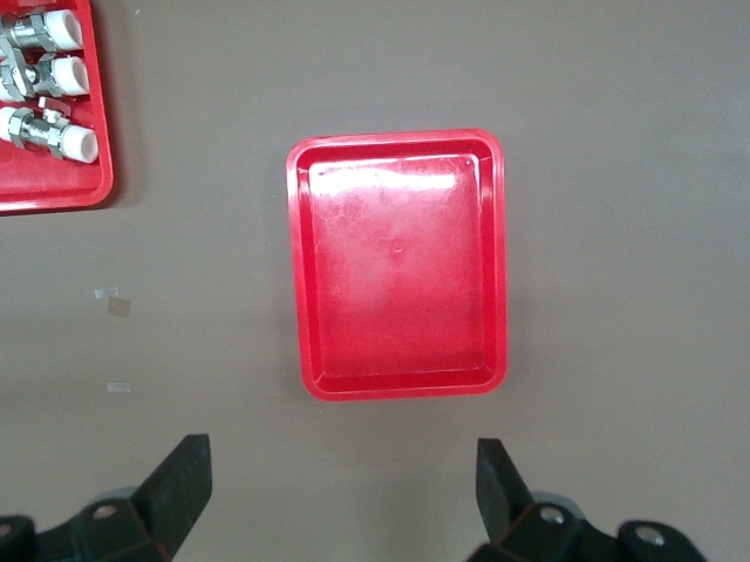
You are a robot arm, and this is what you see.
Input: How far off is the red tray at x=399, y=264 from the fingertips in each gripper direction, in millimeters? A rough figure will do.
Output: right: 42, up: 34, forward: 433
